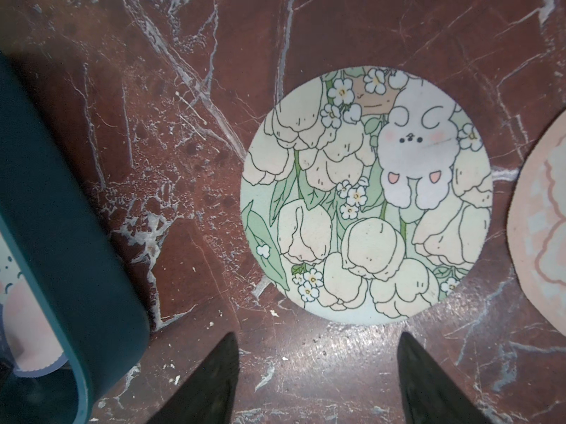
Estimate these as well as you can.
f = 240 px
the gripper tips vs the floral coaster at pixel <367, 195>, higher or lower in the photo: Lower
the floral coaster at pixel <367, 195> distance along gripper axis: 0.099 m
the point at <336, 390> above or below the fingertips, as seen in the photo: Below
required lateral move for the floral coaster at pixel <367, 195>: Right
